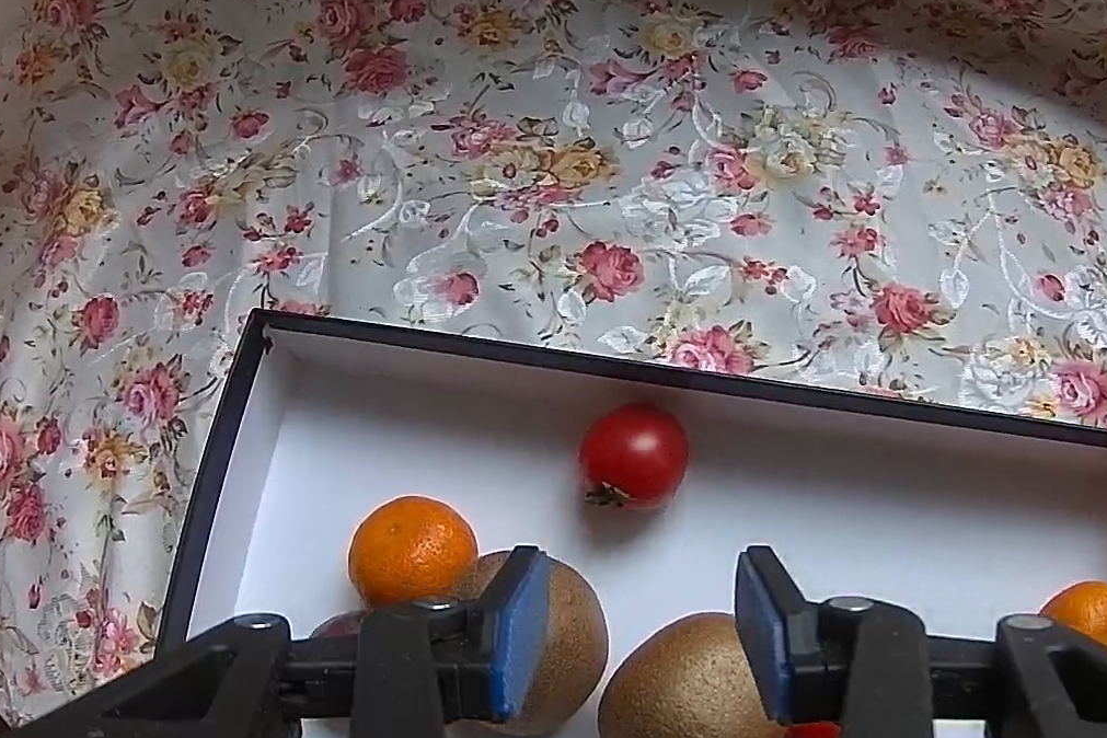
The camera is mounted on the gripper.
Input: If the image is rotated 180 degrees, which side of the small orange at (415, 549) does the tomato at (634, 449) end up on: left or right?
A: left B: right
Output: A
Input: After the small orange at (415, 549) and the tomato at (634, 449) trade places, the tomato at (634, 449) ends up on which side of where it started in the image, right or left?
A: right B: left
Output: B
